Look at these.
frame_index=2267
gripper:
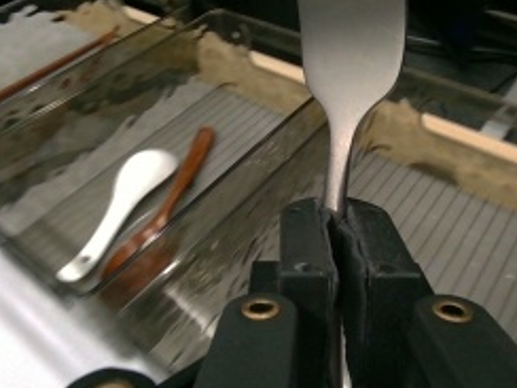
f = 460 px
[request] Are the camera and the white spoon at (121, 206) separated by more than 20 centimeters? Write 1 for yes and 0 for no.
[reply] 1
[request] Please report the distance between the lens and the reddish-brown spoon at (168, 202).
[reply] around 36.1 centimeters
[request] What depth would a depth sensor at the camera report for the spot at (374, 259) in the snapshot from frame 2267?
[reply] around 7.9 centimeters
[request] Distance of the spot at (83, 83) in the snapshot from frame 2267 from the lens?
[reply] around 37.9 centimeters
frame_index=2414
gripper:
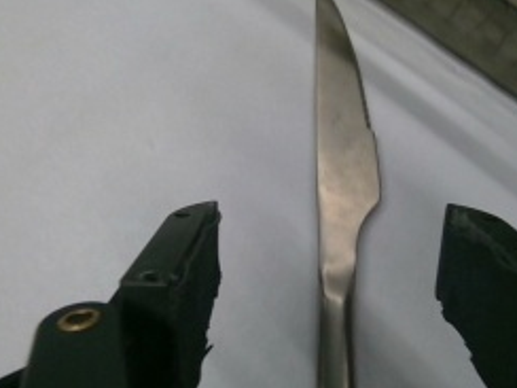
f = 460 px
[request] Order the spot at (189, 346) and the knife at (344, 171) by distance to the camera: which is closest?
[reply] the spot at (189, 346)
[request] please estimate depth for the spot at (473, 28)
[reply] around 14.9 centimeters
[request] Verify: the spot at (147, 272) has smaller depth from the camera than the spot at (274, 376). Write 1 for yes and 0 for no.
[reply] 1
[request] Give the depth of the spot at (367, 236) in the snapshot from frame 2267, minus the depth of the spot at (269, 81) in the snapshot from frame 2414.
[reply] -7.9 centimeters
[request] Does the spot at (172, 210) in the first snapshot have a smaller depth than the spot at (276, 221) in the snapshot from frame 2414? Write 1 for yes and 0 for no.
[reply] 0
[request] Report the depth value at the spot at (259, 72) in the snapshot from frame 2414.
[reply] around 16.7 centimeters
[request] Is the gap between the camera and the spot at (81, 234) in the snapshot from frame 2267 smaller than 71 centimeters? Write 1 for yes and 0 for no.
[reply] 1
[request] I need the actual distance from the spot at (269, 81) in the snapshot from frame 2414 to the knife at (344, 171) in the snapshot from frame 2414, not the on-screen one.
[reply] around 4.3 centimeters
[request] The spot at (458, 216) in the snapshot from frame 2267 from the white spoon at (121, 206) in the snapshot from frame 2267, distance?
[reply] around 24.9 centimeters
